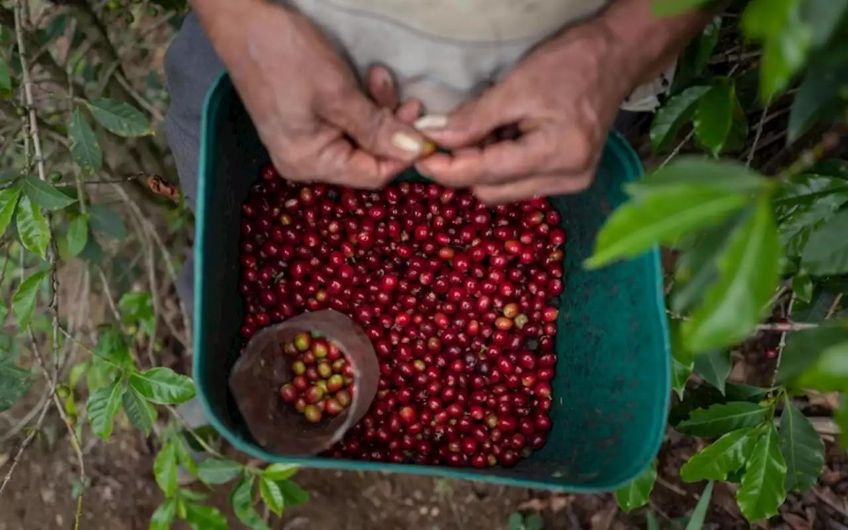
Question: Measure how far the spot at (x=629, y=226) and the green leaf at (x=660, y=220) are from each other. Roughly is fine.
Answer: ~2 cm

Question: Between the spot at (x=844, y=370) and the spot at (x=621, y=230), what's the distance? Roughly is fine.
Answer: ~15 cm

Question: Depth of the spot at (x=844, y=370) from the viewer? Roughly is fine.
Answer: ~54 cm

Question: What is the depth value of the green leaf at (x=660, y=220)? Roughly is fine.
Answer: ~54 cm

